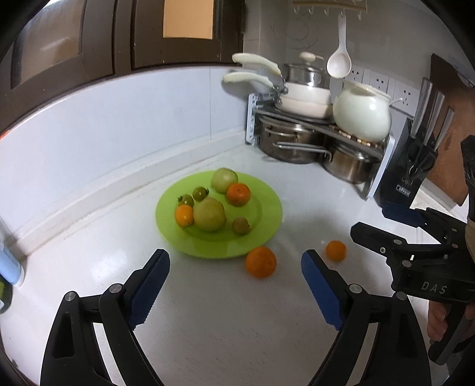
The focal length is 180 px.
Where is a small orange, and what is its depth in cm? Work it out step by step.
Position in the image: (261, 262)
Edges: (246, 269), (275, 255)
Size in pixels = √((275 − 246)² + (269 − 255)²) = 32 px
Physical size ≈ 4.0 cm
Distance from the camera = focal length × physical size / size in pixels = 180 × 4.0 / 32 = 22.5 cm
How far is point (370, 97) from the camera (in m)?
0.255
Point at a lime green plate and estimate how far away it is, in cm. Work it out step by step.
Position in the image: (263, 210)
Edges: (155, 214), (282, 214)
Size in pixels = 282 − 155 = 127 px
Physical size ≈ 21.5 cm
Distance from the camera = focal length × physical size / size in pixels = 180 × 21.5 / 127 = 30.5 cm
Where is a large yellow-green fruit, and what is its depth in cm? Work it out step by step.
Position in the image: (208, 213)
Edges: (205, 198), (213, 231)
Size in pixels = √((213 − 205)² + (231 − 198)²) = 34 px
Physical size ≈ 5.1 cm
Distance from the camera = focal length × physical size / size in pixels = 180 × 5.1 / 34 = 27.0 cm
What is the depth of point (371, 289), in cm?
20.0
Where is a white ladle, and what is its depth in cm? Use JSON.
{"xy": [338, 64], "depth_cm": 32.0}
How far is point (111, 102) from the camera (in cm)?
25.0
